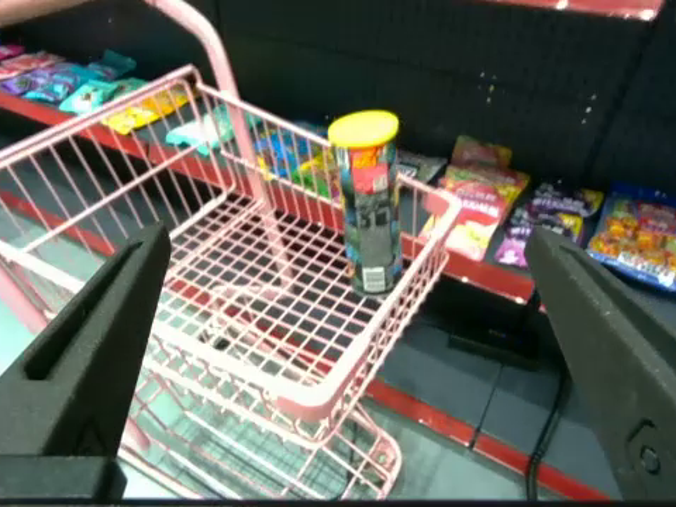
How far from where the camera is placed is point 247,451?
38.38 inches

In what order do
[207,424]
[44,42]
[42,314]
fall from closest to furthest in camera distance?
[42,314], [207,424], [44,42]

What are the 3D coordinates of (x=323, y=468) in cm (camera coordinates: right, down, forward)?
(-3.2, 45.0, 95.3)

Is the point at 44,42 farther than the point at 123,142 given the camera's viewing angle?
Yes

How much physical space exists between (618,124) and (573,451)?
2.019 ft

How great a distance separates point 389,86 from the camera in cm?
94.1

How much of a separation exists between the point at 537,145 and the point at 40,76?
4.301 feet

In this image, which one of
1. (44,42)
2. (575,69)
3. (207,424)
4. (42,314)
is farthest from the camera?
(44,42)

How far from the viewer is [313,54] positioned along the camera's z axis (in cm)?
97.4

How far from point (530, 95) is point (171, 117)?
76.5 cm

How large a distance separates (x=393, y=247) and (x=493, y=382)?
63.5cm

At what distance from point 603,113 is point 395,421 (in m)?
0.733

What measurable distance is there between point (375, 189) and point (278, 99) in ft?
2.354

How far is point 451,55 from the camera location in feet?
2.773

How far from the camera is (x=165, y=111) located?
104.7 centimetres

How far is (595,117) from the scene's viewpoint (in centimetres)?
80.7

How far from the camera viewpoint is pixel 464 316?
107.7 cm

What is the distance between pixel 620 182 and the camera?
0.846m

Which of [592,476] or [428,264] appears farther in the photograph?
[592,476]

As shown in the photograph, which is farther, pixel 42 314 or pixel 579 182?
pixel 579 182

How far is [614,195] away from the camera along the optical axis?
0.807m

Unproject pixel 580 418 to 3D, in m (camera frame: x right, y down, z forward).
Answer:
(0.497, 0.339, 0.955)

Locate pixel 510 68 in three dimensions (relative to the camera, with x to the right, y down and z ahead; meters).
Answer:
(0.299, -0.322, 0.814)
